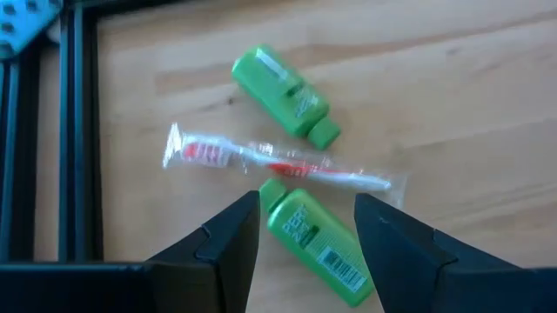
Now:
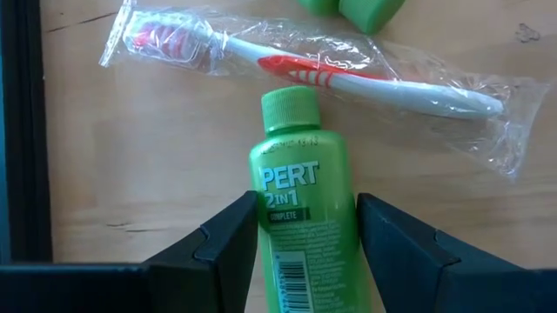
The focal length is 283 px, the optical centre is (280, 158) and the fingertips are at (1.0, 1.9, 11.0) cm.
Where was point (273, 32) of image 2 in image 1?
[272, 149]
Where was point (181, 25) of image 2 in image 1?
[217, 146]
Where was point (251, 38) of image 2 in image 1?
[260, 153]
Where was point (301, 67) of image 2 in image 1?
[291, 168]
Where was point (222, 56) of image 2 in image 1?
[243, 163]
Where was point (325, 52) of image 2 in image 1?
[303, 160]
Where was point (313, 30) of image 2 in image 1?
[294, 148]
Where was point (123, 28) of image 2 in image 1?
[174, 145]
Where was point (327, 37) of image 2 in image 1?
[302, 152]
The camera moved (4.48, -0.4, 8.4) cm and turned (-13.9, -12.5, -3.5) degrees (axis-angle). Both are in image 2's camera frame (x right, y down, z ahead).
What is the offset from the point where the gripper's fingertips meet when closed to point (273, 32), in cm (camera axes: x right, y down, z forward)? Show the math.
In image 1: (272, 149)
Lens distortion: small
Without the rotation = (272, 149) rotated by (13.9, 12.5, 3.5) degrees = (338, 79)
Parallax in x = 338 - 273 = 65 px
Pixels from centre = 338 - 280 = 58 px
Depth = (focal length * move right - pixels from centre * move ahead) / parallax = (283 * 4.48 - 58 * 8.4) / 65 = (1267.84 - 487.2) / 65 = 780.64 / 65 = 12.0 cm
Right of the camera = (x - centre x) * depth / focal length = (273 - 280) * 12.0 / 283 = -0.3 cm
Down from the camera = (y - centre y) * depth / focal length = (32 - 158) * 12.0 / 283 = -5.3 cm
From the fingertips = (right, down, depth) - fingertips = (-0.3, -5.3, 12.0) - (1.0, 1.9, 11.0) = (-1.3, -7.2, 1.0) cm
Between the fingers? no
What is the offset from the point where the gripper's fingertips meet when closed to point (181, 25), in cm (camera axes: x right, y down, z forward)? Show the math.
In image 1: (217, 146)
Lens distortion: small
Without the rotation = (217, 146) rotated by (13.9, 12.5, 3.5) degrees = (282, 74)
Parallax in x = 282 - 181 = 101 px
Pixels from centre = 282 - 280 = 2 px
Depth = (focal length * move right - pixels from centre * move ahead) / parallax = (283 * 4.48 - 2 * 8.4) / 101 = (1267.84 - 16.8) / 101 = 1251.04 / 101 = 12.4 cm
Right of the camera = (x - centre x) * depth / focal length = (181 - 280) * 12.4 / 283 = -4.3 cm
Down from the camera = (y - centre y) * depth / focal length = (25 - 158) * 12.4 / 283 = -5.8 cm
From the fingertips = (right, down, depth) - fingertips = (-4.3, -5.8, 12.4) - (1.0, 1.9, 11.0) = (-5.3, -7.7, 1.4) cm
Between the fingers? no
